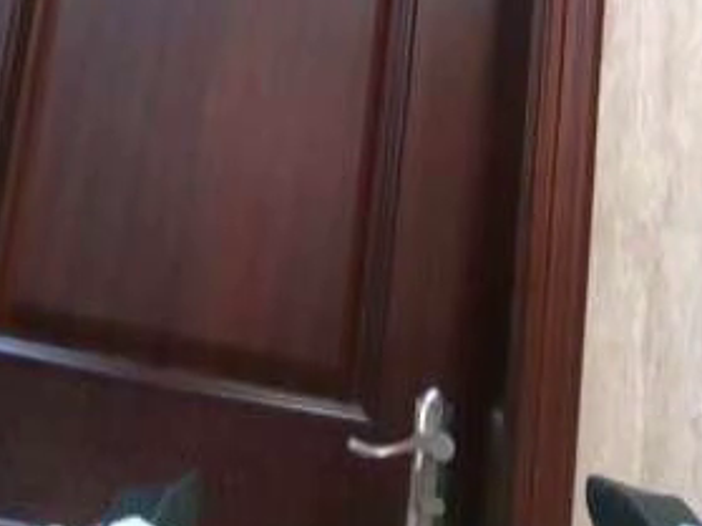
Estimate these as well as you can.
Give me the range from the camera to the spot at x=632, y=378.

88.6 cm

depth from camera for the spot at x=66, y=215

89.1 cm

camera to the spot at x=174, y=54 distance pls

93.4 cm

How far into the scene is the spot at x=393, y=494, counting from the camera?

92.3 cm

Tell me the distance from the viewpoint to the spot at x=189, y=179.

92.1 cm

